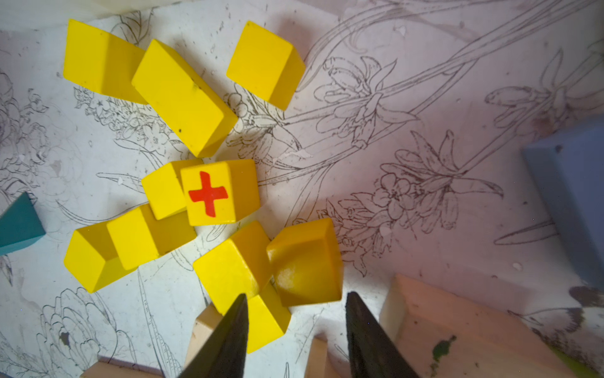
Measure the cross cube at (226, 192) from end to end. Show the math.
True size ≈ 3.8 cm
Edges: (184, 198), (257, 188)
Size in the image = √((257 − 184)² + (198 − 188)²) = 74 px
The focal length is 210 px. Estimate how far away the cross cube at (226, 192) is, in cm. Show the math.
Distance from the camera = focal length × true size ÷ size in the image = 210 × 3.8 ÷ 74 = 10.8 cm
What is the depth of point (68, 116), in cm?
16.5
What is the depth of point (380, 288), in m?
0.119
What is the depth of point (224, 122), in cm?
11.9
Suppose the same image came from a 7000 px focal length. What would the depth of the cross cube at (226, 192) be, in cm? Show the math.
Distance from the camera = focal length × true size ÷ size in the image = 7000 × 3.8 ÷ 74 = 359.5 cm
